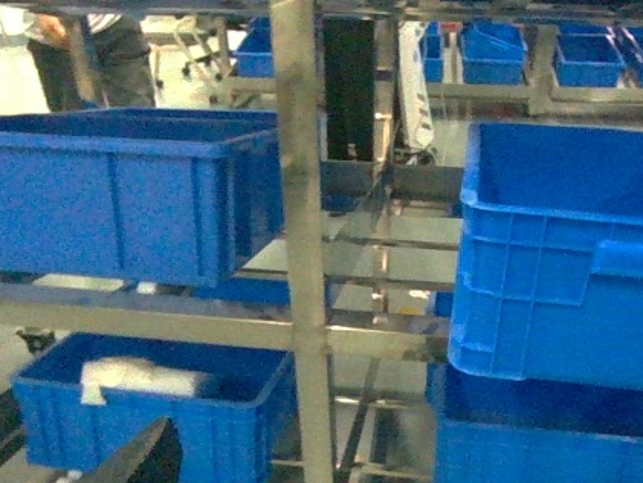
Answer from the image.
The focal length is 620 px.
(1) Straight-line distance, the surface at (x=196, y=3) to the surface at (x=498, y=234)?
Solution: 724 millimeters
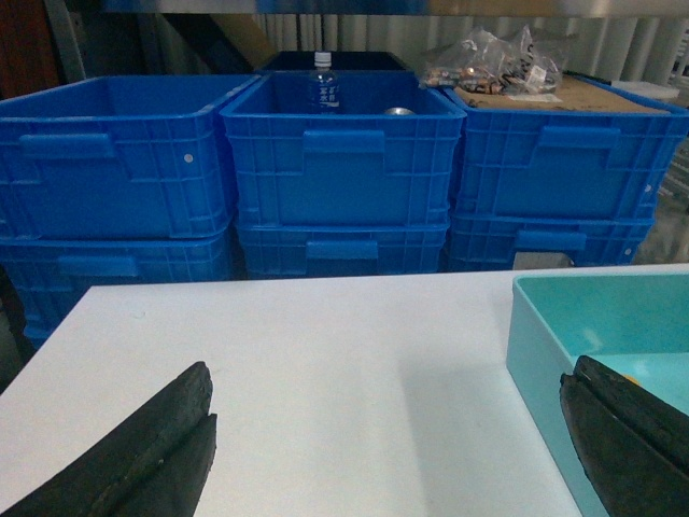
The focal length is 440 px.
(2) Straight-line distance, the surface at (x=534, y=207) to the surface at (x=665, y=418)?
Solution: 631 millimeters
